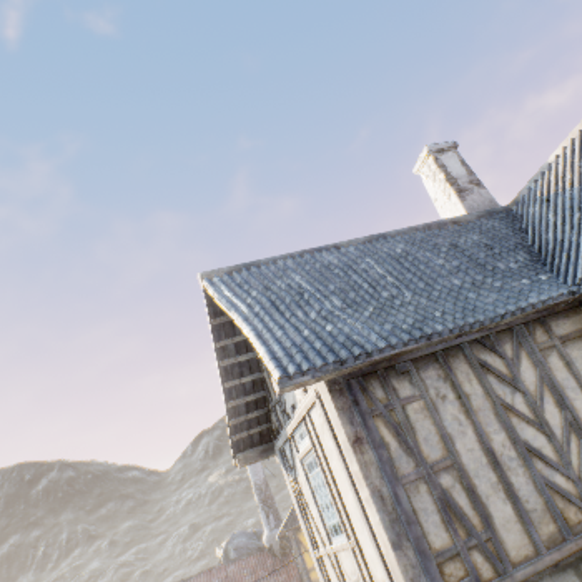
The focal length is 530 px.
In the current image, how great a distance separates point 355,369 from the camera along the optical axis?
23.3ft

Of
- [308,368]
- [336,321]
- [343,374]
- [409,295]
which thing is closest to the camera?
[308,368]

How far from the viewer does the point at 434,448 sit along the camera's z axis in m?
7.01

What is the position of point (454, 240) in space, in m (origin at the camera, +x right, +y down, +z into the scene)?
(3.31, -1.04, 10.63)

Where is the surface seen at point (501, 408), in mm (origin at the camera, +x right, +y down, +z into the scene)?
(2914, 1608, 7418)

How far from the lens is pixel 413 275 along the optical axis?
370 inches

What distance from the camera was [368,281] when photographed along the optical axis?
9.38 m

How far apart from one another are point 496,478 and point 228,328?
5.28 m

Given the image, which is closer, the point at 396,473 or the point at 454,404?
the point at 396,473

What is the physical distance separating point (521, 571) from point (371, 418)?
2420mm

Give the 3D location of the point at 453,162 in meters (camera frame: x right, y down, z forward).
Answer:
(4.03, -3.21, 12.97)

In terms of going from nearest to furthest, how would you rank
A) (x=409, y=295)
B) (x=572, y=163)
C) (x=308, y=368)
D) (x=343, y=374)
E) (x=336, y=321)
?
(x=308, y=368)
(x=343, y=374)
(x=336, y=321)
(x=409, y=295)
(x=572, y=163)

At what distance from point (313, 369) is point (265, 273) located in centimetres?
353

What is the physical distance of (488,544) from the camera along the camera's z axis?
21.5ft

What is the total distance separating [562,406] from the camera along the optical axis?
300 inches

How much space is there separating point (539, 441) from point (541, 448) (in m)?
0.09

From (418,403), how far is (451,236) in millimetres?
4767

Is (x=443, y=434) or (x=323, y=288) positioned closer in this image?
(x=443, y=434)

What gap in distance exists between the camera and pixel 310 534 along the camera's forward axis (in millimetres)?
9633

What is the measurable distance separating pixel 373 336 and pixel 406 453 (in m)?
1.53

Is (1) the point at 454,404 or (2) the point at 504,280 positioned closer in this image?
(1) the point at 454,404

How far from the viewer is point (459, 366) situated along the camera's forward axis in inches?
301

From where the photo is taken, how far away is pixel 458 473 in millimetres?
6912
